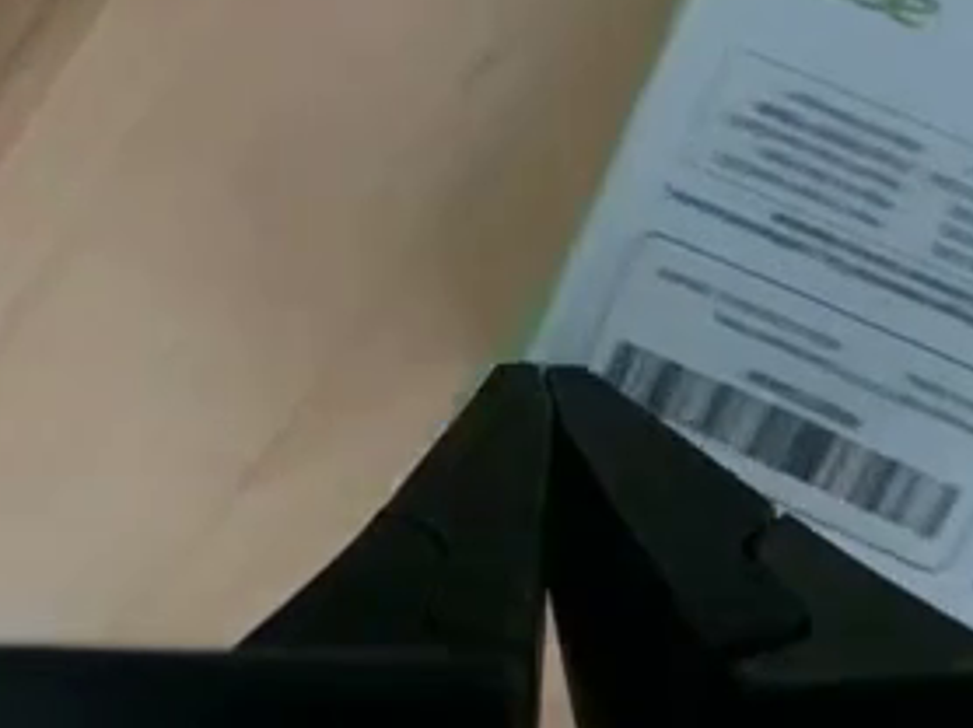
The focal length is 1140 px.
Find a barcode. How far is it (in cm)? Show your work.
Pixel: (799, 449)
Opposite edges: (609, 362), (950, 517)
Size in the image = √((950 - 609)² + (517 - 362)²) = 375 px
Real size ≈ 3.5 cm
Distance = focal length · real size / size in the image = 1140 · 3.5 / 375 = 10.6 cm
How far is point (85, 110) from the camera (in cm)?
12.9
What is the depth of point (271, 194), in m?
0.127
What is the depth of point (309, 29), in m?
0.123
